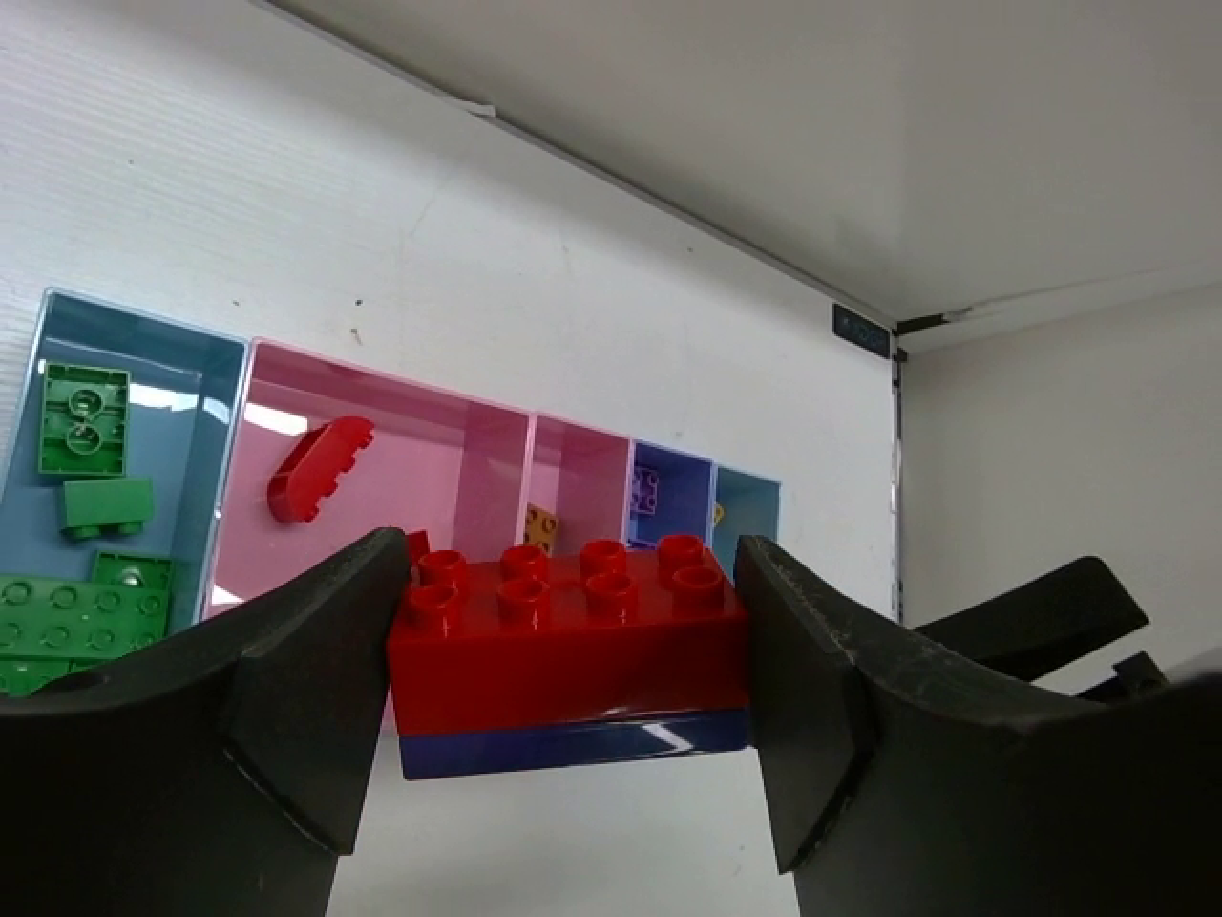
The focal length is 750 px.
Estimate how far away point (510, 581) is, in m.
0.138
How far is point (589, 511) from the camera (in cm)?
47.8
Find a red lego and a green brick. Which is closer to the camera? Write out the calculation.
Red lego: pixel (531, 639), depth ≈ 13.0 cm
Green brick: pixel (83, 444), depth ≈ 32.3 cm
Compare the depths: 13.0 < 32.3
Closer to the camera: red lego
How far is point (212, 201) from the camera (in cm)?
38.6
